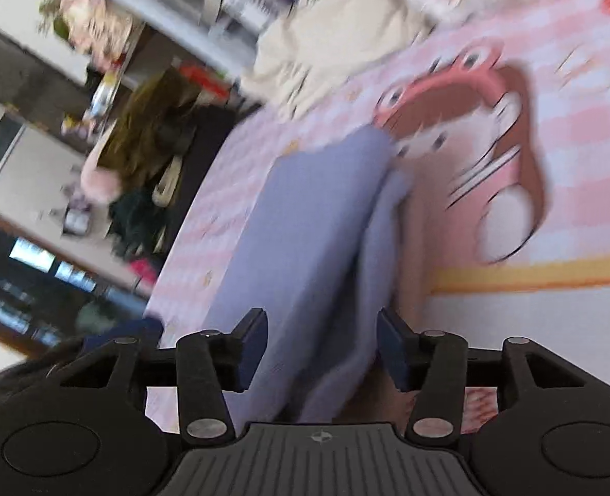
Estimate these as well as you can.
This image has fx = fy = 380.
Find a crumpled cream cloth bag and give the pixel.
(332, 31)
